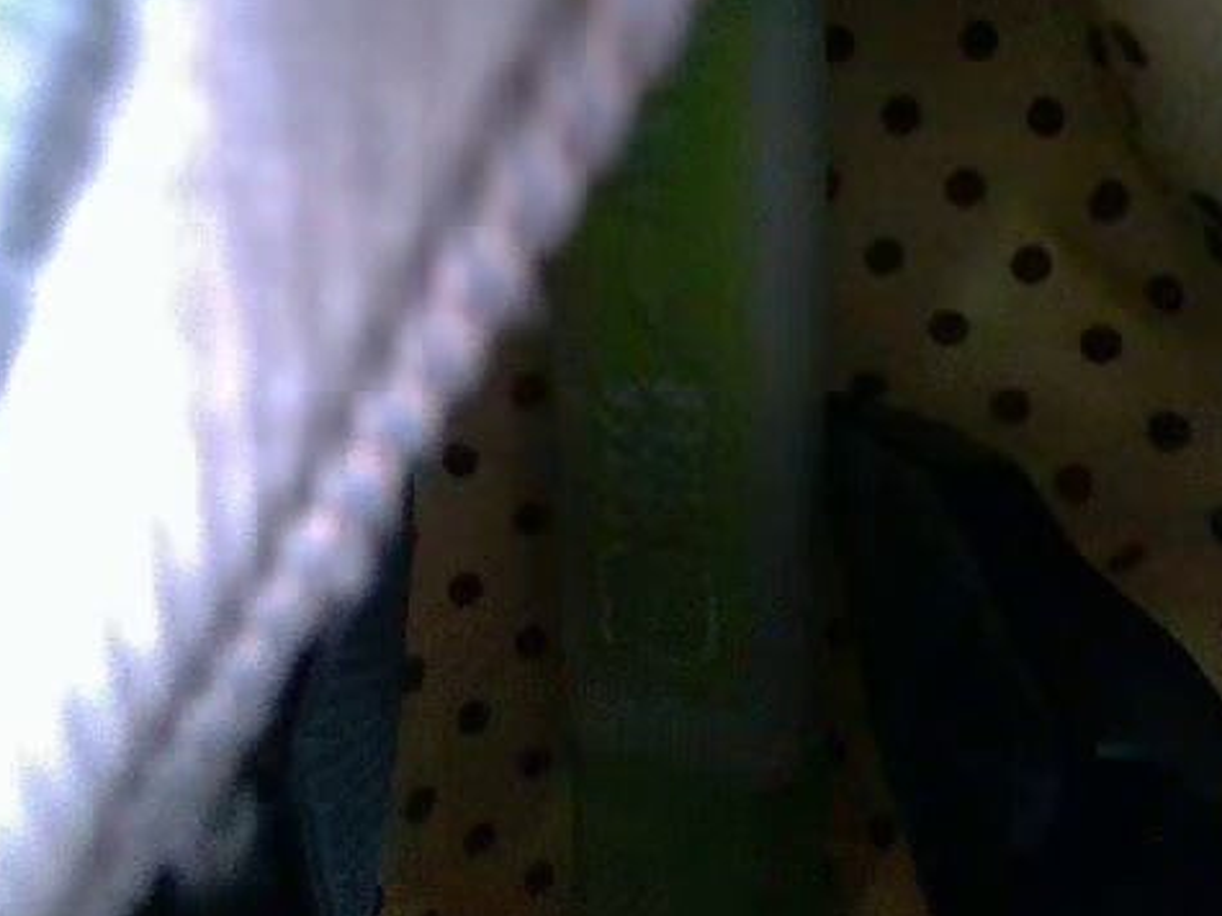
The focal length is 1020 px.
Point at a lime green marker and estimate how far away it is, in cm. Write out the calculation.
Position in the image: (685, 322)
Edge pixels: (564, 439), (814, 439)
Size in the image = 814 - 564 = 250 px
Physical size ~ 2.0 cm
Distance = focal length * physical size / size in the image = 1020 * 2.0 / 250 = 8.2 cm
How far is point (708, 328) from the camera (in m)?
0.078
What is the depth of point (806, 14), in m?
0.076
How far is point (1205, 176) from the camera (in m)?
0.074
